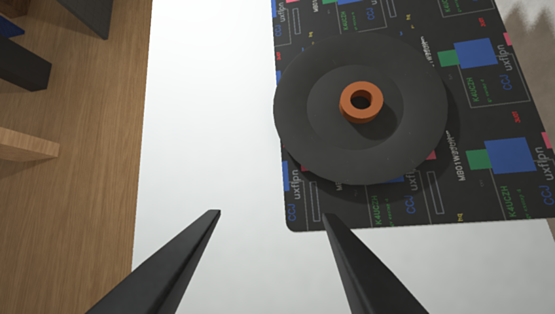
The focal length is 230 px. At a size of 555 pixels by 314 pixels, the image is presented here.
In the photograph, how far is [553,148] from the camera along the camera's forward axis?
565mm

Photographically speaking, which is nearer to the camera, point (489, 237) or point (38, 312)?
point (489, 237)

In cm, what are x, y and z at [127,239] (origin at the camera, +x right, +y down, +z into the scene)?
(-88.2, 48.3, 136.1)

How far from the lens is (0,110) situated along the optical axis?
1.800 m

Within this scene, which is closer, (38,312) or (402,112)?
(402,112)

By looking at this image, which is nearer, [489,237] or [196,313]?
[489,237]

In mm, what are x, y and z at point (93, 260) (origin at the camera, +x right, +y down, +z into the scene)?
(-1079, 610, 1362)

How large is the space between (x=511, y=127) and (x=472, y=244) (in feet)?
0.558

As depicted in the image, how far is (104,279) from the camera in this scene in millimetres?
1324

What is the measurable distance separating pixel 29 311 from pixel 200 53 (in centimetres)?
192.8

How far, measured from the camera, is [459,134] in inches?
12.81

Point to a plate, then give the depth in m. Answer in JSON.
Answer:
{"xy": [372, 140], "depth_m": 0.339}

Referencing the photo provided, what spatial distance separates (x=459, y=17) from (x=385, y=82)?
0.534 ft

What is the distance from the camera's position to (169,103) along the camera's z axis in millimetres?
422

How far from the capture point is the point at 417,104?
1.104ft

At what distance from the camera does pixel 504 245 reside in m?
0.285

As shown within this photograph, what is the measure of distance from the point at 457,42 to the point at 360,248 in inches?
16.29

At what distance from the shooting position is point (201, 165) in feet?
1.246
